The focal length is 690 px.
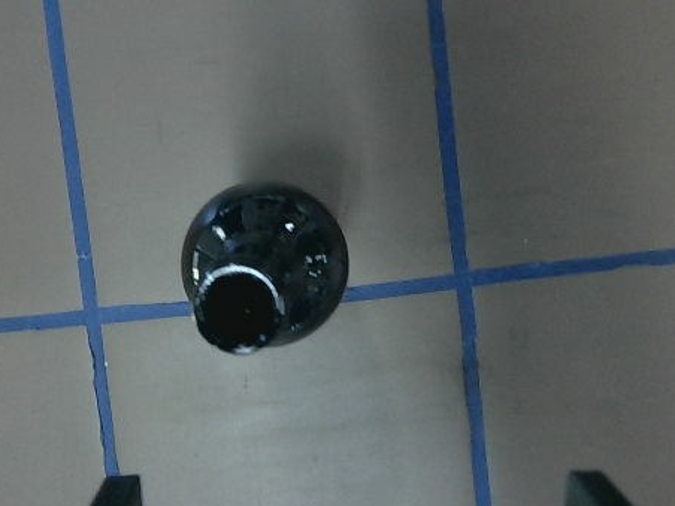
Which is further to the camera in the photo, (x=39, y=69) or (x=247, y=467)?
(x=247, y=467)

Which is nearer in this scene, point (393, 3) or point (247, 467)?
point (393, 3)

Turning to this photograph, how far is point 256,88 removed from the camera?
1.417ft

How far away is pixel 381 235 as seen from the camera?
0.444 m

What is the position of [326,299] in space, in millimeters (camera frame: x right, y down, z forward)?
(-5, 19, 285)

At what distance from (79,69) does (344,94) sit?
0.169 m

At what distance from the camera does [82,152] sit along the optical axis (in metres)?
0.433

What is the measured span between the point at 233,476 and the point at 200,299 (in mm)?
293

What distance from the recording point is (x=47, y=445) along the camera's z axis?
1.487ft

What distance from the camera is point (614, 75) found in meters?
0.437

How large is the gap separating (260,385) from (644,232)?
0.264 metres

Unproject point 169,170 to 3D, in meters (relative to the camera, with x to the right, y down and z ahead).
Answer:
(-0.108, -0.053, 0.436)

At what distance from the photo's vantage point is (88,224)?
0.438 meters

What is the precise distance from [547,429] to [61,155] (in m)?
0.360

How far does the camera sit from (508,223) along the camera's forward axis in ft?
1.460

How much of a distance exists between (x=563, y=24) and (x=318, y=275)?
0.859ft

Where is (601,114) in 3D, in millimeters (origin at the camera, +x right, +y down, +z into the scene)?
(164, -87, 439)

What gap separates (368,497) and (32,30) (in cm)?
37.2

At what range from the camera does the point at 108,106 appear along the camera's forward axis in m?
0.431

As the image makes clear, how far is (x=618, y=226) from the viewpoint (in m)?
0.447
